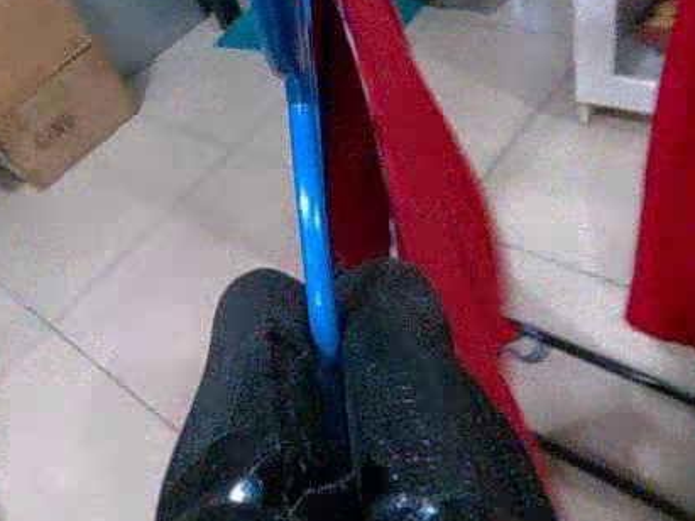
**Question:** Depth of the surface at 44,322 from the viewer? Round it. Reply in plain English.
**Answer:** Roughly 128 cm from the viewpoint.

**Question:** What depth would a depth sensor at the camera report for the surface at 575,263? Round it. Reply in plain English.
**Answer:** 105 cm or so.

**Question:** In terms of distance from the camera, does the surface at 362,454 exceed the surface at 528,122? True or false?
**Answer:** false

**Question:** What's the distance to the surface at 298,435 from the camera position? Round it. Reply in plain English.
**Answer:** The depth is 7 cm.

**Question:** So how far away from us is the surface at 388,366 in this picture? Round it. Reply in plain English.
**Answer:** About 7 cm.

